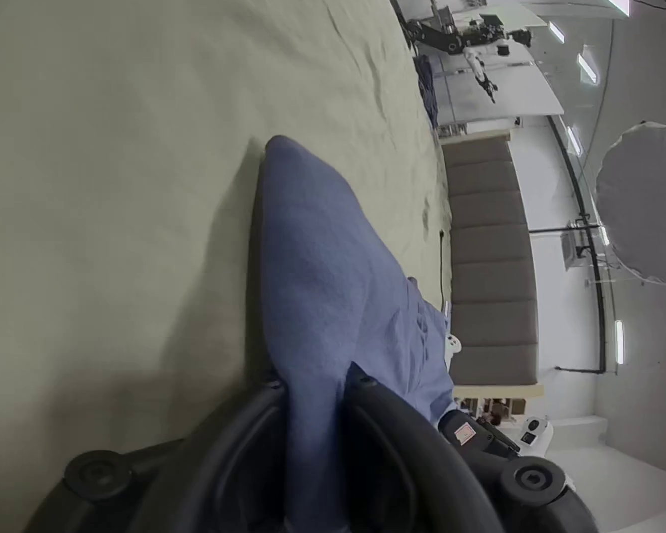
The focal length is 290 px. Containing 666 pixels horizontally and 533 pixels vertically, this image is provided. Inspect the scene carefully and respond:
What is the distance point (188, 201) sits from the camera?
0.272 ft

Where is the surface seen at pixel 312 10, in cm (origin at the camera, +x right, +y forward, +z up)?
(-1.3, 15.7, 19.4)

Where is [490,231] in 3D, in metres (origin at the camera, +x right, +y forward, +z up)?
(0.652, 1.062, 0.133)

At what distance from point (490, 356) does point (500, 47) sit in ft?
8.069

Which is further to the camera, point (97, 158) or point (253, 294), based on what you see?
point (253, 294)

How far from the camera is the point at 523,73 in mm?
2336

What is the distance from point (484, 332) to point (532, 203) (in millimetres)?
6921

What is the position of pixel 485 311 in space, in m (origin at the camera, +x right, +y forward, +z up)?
(0.580, 0.987, -0.179)

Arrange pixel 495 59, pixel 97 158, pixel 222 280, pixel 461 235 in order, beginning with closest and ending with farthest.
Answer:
pixel 97 158 → pixel 222 280 → pixel 461 235 → pixel 495 59

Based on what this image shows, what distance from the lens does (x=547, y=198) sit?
229.66 inches

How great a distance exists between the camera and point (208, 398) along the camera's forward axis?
0.087 meters

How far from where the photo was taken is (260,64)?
111mm

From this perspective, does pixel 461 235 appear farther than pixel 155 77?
Yes

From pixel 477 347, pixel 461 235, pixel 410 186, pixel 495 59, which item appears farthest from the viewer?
pixel 495 59

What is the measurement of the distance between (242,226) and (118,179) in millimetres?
51

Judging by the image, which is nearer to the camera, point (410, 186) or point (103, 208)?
point (103, 208)

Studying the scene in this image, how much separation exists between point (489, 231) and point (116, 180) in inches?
48.55

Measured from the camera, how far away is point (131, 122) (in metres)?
0.061

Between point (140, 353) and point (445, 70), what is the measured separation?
4.030m

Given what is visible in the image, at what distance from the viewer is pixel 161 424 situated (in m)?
0.070

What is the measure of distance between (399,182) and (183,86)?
318 millimetres

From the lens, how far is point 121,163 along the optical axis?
6.0cm

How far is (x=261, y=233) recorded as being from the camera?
112mm
